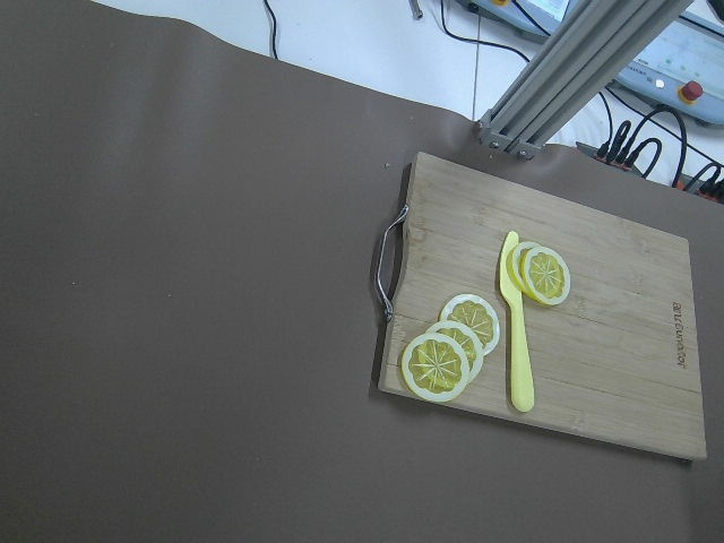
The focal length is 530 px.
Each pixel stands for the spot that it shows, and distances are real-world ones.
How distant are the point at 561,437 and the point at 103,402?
1.275ft

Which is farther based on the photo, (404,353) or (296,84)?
(296,84)

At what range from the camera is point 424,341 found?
44.7cm

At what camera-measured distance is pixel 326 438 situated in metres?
0.422

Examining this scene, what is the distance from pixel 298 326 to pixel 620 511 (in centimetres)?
33.5

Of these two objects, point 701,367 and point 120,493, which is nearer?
point 120,493

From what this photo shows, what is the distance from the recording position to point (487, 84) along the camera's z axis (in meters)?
0.766

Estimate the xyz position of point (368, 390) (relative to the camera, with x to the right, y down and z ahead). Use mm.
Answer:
(5, 98, 445)

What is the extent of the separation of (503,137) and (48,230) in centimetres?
43.7

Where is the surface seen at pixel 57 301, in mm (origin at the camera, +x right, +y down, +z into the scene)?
(-232, 20, 399)

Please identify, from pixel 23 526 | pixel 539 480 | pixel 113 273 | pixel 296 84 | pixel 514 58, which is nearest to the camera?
pixel 23 526

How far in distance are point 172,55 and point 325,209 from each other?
20.8cm

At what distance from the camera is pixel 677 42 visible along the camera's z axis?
0.875 meters

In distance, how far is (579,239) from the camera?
0.548 metres

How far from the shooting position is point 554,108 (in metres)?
0.514

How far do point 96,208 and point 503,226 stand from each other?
371 mm

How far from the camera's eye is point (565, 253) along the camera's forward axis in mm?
535

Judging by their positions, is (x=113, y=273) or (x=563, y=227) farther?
(x=563, y=227)

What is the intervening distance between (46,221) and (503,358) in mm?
400

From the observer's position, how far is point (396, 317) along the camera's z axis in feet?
1.502

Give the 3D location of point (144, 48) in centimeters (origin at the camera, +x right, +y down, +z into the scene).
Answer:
(-20.6, -21.4, 49.6)

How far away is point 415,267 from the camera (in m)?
0.480

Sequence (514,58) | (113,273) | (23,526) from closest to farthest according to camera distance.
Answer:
(23,526) < (113,273) < (514,58)
